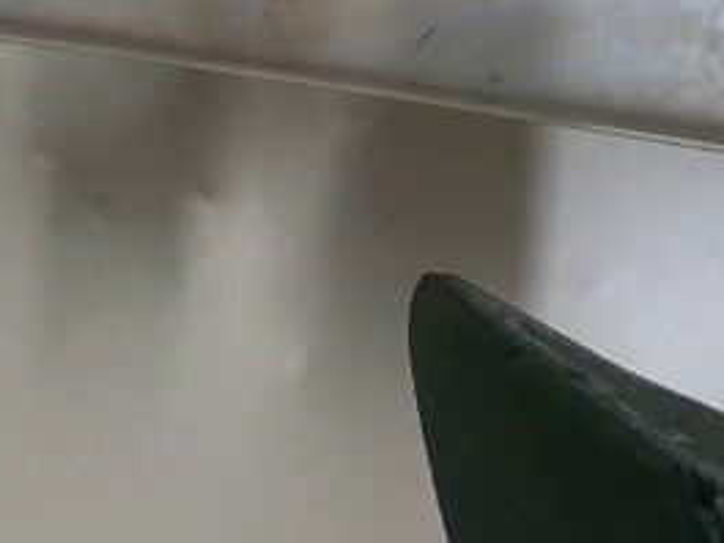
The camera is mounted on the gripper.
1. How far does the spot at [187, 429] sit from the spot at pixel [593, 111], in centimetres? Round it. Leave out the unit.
9
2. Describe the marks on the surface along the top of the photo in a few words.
Small dark scuffs and brownish stains
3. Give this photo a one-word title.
Shadows
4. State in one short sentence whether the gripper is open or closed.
I can't tell, since only one dark finger-like part is in view.
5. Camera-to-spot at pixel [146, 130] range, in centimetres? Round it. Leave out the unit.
21
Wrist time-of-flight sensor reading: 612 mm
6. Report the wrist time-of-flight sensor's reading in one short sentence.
The wrist time-of-flight sensor reads 612 mm.
